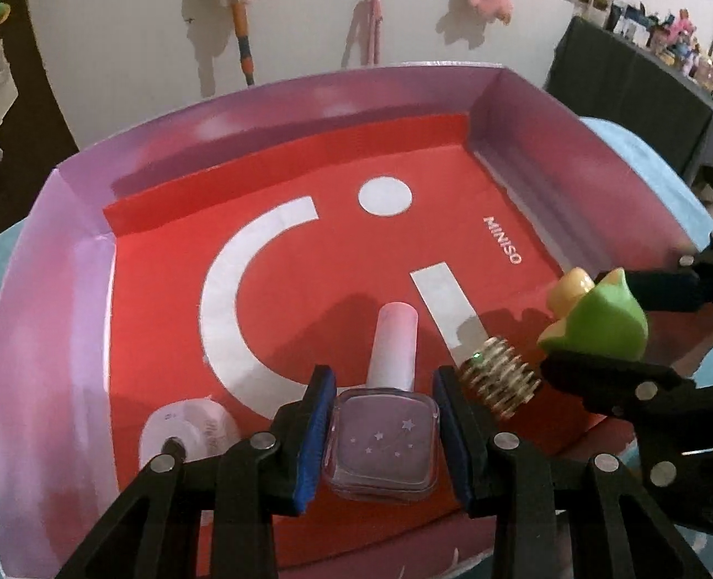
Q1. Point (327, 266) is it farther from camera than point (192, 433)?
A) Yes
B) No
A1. A) Yes

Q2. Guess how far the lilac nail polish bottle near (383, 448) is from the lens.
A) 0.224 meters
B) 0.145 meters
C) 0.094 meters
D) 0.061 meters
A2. C) 0.094 meters

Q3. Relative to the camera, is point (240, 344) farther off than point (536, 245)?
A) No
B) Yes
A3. A) No

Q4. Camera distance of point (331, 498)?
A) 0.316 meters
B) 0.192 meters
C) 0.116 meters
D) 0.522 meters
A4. C) 0.116 meters

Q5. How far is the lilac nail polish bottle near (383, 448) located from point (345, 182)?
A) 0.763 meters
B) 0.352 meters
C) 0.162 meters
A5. C) 0.162 meters

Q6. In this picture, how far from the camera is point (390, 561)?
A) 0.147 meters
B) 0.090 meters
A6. B) 0.090 meters

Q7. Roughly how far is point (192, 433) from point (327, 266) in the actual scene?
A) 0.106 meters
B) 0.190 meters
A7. A) 0.106 meters

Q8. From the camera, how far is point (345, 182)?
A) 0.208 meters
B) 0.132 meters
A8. A) 0.208 meters

